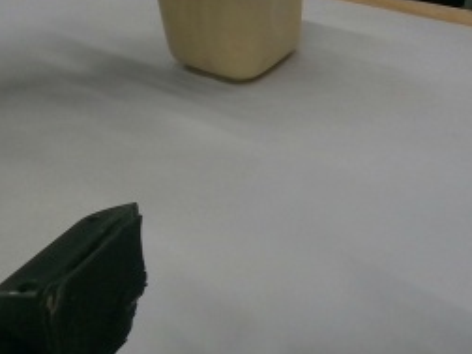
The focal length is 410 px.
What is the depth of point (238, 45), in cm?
26.6
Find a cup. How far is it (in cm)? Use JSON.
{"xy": [229, 23], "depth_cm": 25.5}
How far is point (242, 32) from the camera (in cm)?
26.0
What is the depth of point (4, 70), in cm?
31.8
